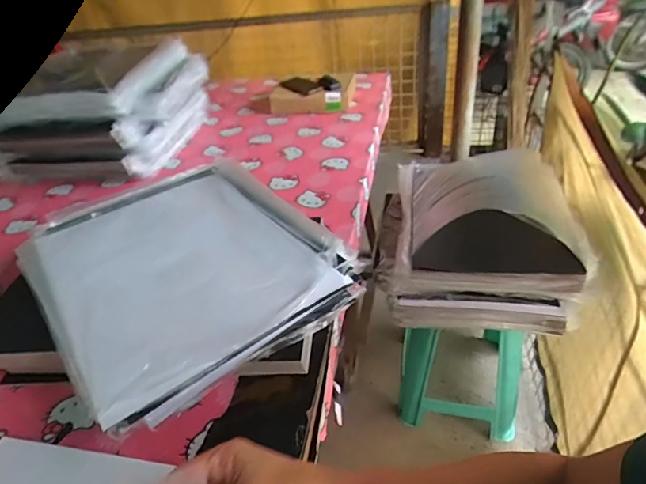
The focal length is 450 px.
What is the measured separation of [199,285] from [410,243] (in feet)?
1.79

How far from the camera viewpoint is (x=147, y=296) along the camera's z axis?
73.8 cm

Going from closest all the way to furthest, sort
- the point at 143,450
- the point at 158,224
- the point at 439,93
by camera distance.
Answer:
the point at 143,450 < the point at 158,224 < the point at 439,93

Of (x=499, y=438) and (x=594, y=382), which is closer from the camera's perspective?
(x=594, y=382)

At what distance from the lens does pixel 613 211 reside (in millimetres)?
1009

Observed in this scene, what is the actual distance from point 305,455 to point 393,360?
46.27 inches

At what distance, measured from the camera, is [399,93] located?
6.564 ft

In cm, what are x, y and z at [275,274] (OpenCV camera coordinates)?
(-8.0, 5.4, 74.6)

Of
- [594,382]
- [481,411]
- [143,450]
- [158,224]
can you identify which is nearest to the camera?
[143,450]

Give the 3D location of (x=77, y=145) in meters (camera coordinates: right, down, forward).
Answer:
(-0.684, -0.270, 1.238)

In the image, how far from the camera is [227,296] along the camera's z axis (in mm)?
728

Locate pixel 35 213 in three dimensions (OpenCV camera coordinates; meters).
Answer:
(-0.799, -0.078, 1.237)

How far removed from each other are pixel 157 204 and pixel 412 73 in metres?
1.39

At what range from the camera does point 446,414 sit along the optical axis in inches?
57.93

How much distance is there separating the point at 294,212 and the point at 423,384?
3.330ft

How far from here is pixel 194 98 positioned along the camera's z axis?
4.961 feet

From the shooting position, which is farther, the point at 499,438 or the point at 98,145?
the point at 499,438

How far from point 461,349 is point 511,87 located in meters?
1.10

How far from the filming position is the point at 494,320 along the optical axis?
108.7cm

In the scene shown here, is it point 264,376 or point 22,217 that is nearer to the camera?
point 264,376

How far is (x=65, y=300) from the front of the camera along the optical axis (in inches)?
29.16

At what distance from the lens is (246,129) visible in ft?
5.05

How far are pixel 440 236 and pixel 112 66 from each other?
1.27 m
